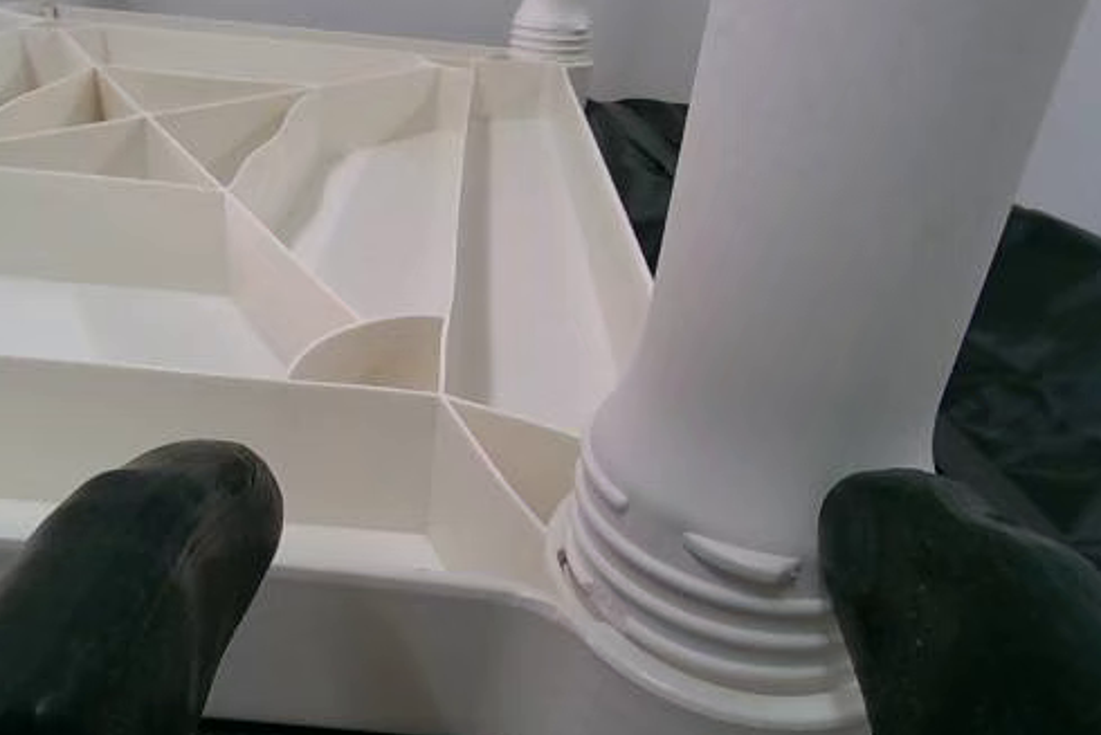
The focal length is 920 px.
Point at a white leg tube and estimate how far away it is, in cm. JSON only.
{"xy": [884, 46], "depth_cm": 8.1}
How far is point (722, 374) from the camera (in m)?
0.10
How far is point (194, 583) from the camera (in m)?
0.07
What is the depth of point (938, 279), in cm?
9.2
